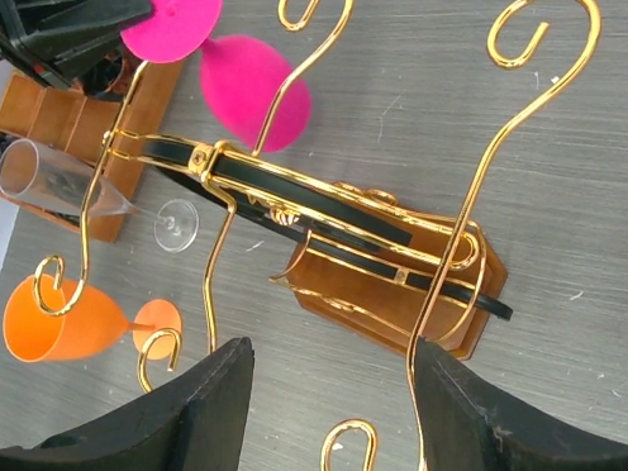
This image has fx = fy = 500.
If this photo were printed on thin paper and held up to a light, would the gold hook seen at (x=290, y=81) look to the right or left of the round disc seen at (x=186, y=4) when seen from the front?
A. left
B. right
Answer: B
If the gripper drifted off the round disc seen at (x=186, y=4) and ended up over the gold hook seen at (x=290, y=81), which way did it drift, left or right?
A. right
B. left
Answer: A
